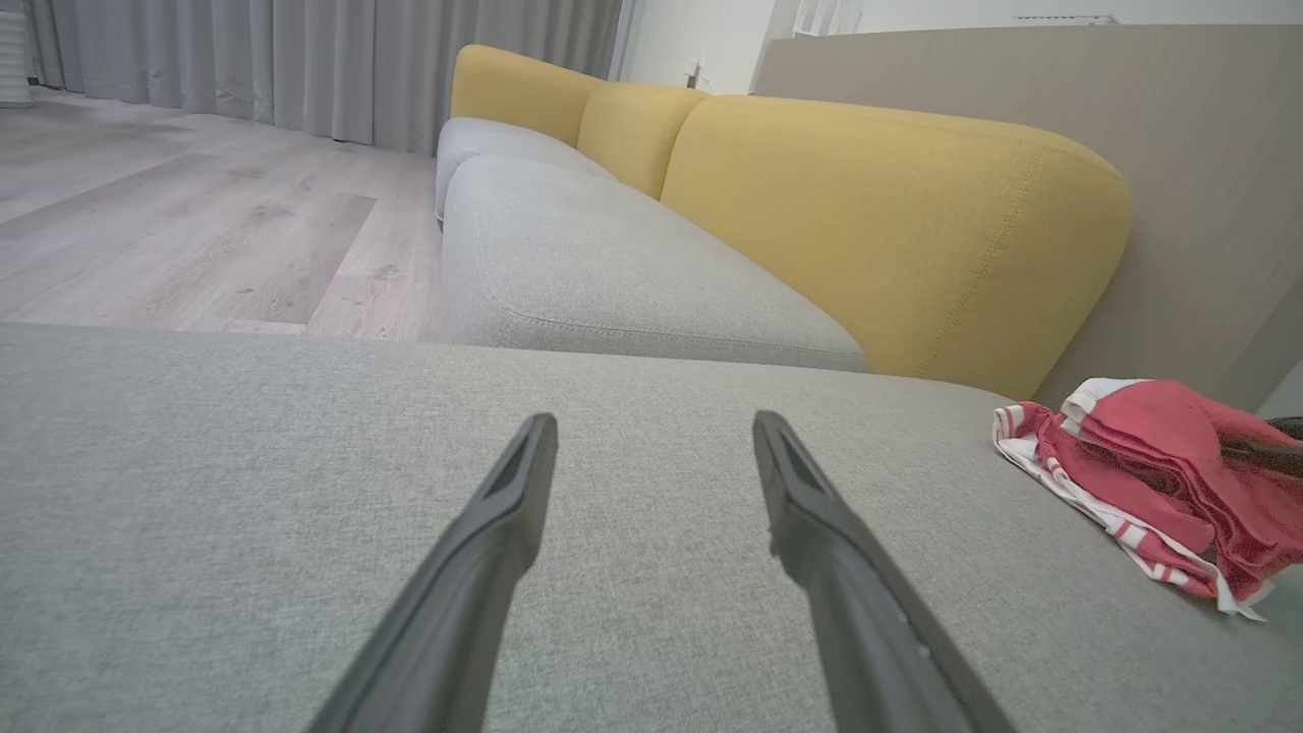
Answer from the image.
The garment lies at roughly 0.29 m from the camera.
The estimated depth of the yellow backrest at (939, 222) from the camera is 0.68 m.
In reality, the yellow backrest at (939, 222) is 0.41 m wide.
